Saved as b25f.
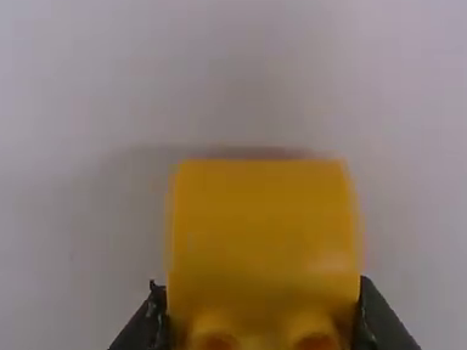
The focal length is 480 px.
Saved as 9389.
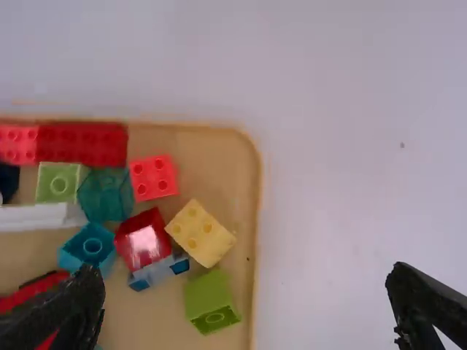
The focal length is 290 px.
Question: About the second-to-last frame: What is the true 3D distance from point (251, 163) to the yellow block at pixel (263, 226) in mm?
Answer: 15 mm

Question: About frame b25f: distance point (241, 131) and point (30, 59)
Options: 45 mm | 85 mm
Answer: 45 mm

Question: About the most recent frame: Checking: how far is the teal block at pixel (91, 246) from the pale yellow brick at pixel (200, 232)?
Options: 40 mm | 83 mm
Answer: 83 mm

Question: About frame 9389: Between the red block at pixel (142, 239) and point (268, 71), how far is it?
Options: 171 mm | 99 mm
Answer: 171 mm

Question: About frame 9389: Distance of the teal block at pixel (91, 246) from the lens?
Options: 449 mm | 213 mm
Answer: 213 mm

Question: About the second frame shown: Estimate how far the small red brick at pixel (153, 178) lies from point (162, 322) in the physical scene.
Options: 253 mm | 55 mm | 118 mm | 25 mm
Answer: 118 mm

